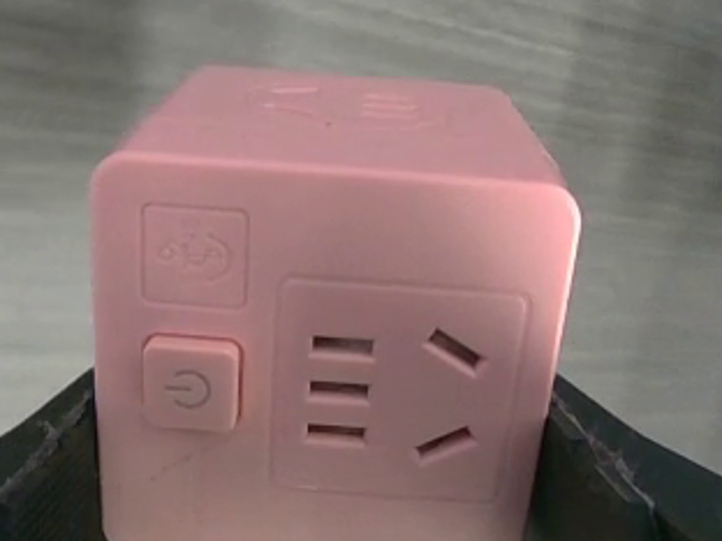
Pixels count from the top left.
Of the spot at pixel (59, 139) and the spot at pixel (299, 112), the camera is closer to the spot at pixel (299, 112).
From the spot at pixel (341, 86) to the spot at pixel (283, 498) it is 7cm.
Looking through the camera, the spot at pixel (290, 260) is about 11cm away.
